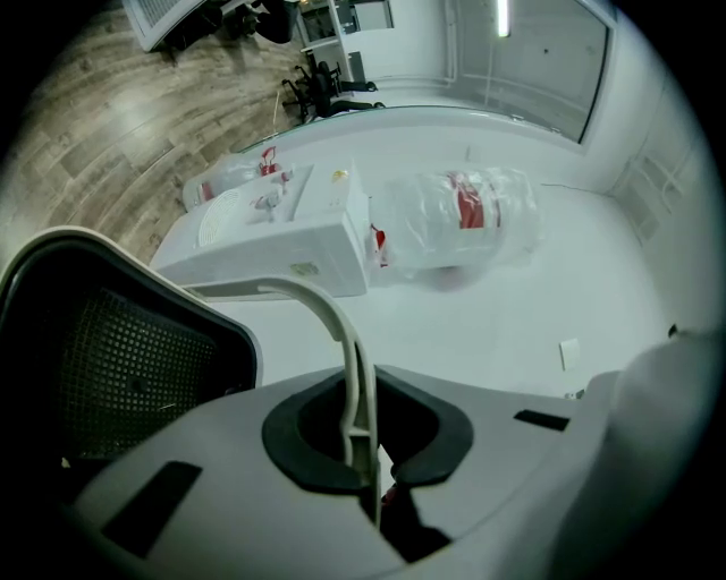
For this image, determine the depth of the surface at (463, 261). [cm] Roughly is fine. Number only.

38

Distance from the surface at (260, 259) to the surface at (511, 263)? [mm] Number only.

715

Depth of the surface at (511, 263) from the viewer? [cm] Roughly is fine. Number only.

46

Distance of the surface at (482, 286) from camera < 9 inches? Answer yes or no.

no

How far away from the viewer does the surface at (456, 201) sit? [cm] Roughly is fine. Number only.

30

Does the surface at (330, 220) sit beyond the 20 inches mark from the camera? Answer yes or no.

no

